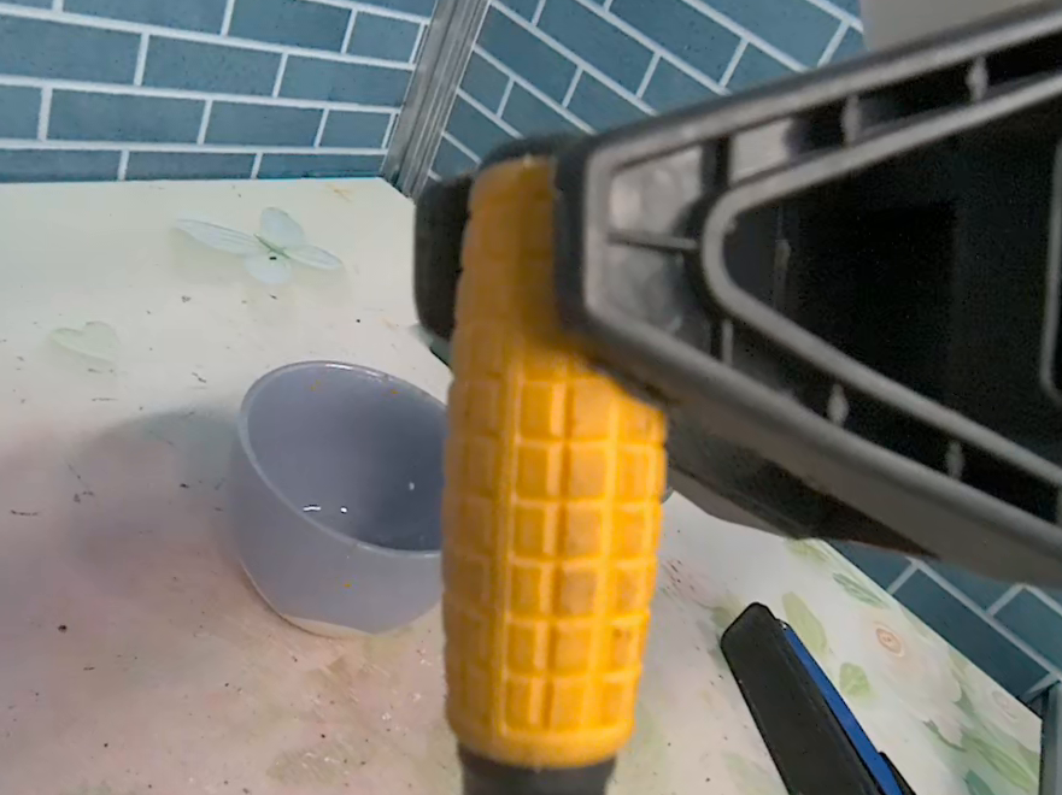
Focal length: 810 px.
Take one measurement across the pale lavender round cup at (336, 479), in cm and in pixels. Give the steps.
Real size ≈ 11.6 cm
Endpoints: (330, 633), (341, 364)
Size in pixels = √((341 - 330)² + (633 - 364)²) = 269 px
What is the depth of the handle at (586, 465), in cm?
7.5
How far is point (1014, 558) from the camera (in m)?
0.09
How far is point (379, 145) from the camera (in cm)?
80.4
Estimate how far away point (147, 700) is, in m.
0.31
